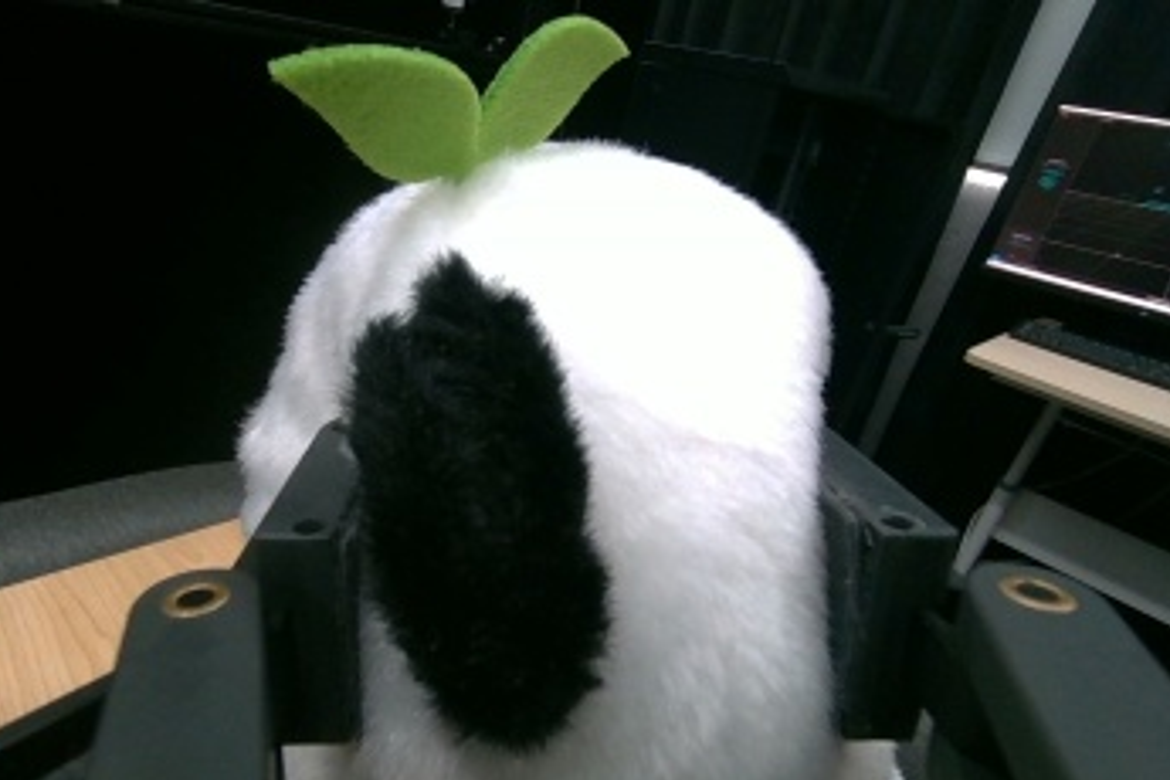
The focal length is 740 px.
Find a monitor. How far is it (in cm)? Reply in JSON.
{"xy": [1134, 211], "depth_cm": 140.8}
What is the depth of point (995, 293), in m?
1.69
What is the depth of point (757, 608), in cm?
7.0
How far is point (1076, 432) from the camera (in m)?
1.59
